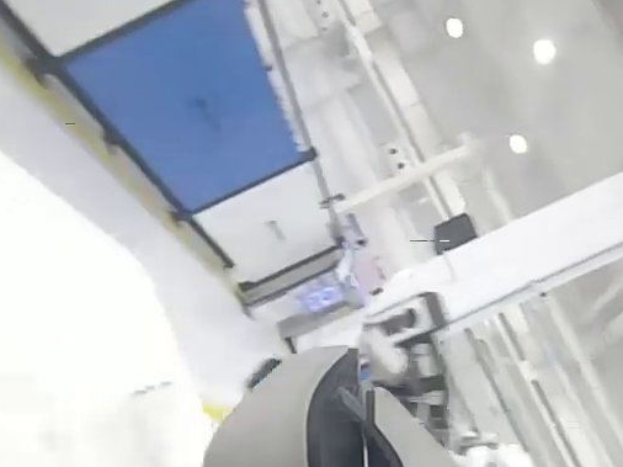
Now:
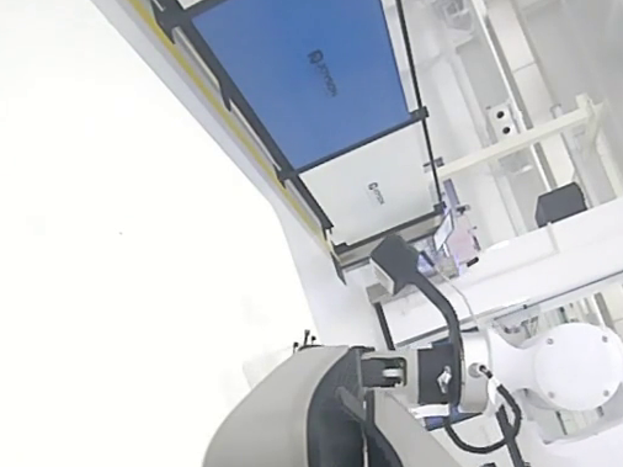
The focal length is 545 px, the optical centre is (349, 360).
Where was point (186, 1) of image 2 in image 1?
[58, 50]
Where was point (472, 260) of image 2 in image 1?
[377, 290]
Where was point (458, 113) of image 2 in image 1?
[353, 150]
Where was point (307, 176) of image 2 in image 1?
[203, 217]
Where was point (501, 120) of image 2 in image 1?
[395, 156]
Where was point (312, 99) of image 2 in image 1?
[202, 142]
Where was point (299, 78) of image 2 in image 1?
[187, 123]
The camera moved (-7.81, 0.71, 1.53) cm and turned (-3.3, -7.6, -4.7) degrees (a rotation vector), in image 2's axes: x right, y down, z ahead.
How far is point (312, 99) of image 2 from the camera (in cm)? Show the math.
In image 1: (202, 142)
Lens distortion: small
With the camera's turn undone = (202, 142) rotated by (3.3, 7.6, 4.7) degrees = (294, 102)
Disparity in x = 294 − 312 = -18 px
Pixels from centre = 294 − 349 = -55 px
Depth = (focal length × move right − pixels from centre × move ahead) / disparity = (545 × (-7.81) − (-55) × 1.53) / (-18) = (-4256.45 − (-84.15)) / (-18) = -4172.3 / (-18) = 231.8 cm
